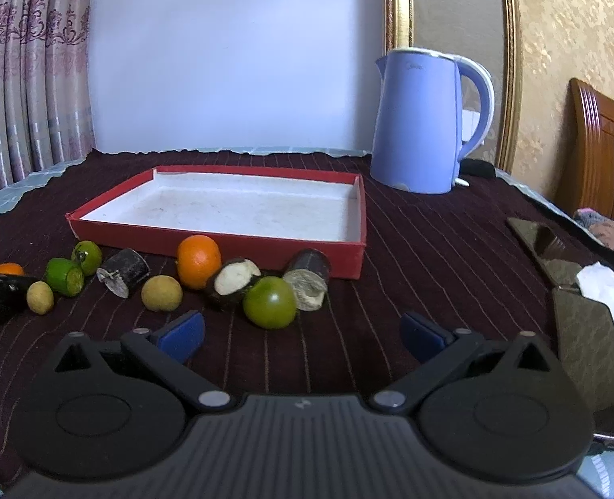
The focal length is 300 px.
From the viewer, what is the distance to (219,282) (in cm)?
18.8

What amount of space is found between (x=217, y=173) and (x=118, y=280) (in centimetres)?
25.2

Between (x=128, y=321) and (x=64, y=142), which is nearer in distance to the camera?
(x=128, y=321)

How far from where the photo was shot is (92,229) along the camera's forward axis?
25.5 cm

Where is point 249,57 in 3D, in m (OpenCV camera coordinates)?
(-0.185, -0.622, 0.811)

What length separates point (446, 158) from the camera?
0.427 m

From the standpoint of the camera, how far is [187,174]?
0.414 metres

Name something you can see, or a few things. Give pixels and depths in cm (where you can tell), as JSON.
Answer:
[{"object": "green round fruit", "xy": [270, 303], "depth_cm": 18.0}, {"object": "red tray", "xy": [272, 252], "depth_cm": 24.0}, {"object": "blue kettle", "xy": [417, 122], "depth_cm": 40.7}, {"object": "mandarin", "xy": [199, 261], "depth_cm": 20.7}, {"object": "white tissue", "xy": [605, 295]}]

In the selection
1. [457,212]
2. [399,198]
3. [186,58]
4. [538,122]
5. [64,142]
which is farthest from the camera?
[64,142]

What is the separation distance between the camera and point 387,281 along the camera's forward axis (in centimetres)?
24.0

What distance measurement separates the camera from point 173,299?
19.4 centimetres

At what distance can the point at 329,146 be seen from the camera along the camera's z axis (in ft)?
3.016

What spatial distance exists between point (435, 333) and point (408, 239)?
223 mm

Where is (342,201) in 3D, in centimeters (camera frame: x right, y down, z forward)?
(4.7, -6.2, 38.6)

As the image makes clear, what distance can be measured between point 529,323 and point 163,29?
126.6 cm

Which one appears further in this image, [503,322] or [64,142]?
[64,142]

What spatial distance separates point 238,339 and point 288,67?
2.921 ft

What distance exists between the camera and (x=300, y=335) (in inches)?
7.28
